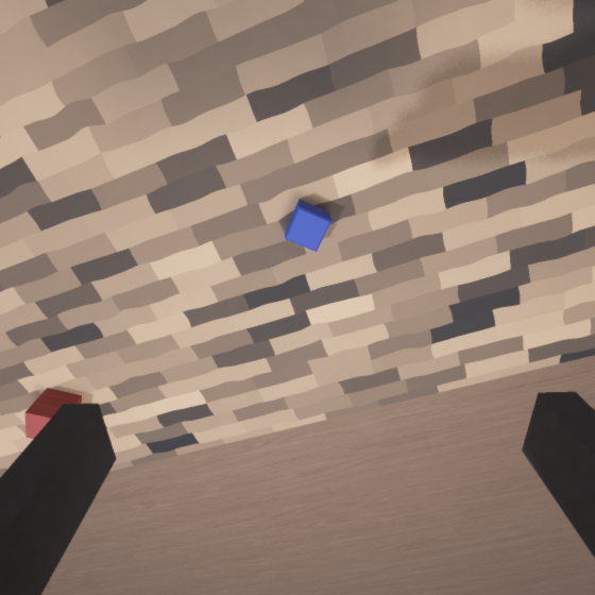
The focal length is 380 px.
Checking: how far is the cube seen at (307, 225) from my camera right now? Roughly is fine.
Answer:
26 cm
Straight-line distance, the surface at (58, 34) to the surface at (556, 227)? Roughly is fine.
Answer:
37 cm
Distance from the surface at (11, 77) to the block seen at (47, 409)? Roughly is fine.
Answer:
27 cm
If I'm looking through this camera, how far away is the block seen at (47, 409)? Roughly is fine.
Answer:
35 cm
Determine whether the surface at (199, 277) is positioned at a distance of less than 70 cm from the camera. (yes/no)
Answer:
yes
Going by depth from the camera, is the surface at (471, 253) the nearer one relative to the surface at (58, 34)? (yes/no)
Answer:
no
